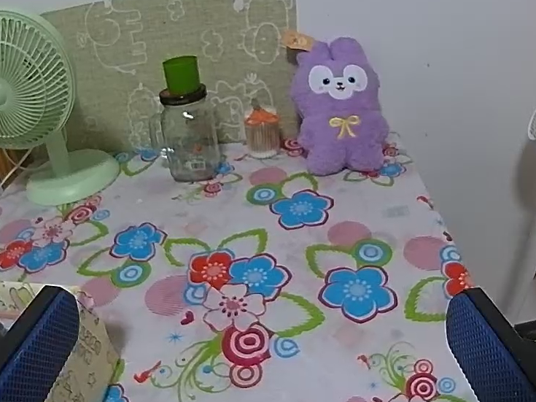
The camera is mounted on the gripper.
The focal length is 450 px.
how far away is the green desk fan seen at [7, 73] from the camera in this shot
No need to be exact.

about 534 millimetres

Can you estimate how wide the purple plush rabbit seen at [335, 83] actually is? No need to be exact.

about 124 millimetres

